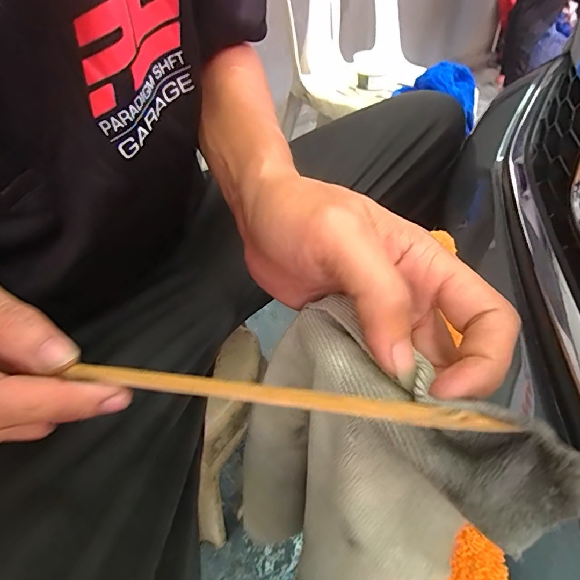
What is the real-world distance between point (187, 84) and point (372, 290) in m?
0.209

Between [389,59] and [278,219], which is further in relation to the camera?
[389,59]

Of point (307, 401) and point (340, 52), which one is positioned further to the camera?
point (340, 52)

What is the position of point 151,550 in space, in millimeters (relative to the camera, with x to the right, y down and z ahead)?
(-60, 113, 183)

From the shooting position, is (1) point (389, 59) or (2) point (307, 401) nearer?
(2) point (307, 401)

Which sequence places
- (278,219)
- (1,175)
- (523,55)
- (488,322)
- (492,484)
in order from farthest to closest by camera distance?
(523,55) → (1,175) → (278,219) → (488,322) → (492,484)

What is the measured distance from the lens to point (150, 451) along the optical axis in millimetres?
243

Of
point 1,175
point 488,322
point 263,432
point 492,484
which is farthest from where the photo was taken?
point 263,432

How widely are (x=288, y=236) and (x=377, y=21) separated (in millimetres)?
1076

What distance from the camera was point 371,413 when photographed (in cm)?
14.6

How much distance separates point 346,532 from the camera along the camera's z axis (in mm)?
190

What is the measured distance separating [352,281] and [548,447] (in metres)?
0.085

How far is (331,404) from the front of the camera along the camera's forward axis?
15.2 centimetres

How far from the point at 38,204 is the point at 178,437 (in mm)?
177

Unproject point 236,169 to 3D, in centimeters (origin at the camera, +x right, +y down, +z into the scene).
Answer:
(-3.3, -7.4, 26.0)

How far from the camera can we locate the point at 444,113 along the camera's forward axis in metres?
0.521

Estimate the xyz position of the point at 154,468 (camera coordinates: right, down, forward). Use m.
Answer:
(-0.074, 0.098, 0.231)

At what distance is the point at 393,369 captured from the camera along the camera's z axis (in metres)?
0.171

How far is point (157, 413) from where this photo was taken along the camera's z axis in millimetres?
281

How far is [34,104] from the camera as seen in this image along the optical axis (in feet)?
0.787

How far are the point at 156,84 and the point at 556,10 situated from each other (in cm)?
217.0

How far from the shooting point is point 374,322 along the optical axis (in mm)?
169

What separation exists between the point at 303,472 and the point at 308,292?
17.6 centimetres
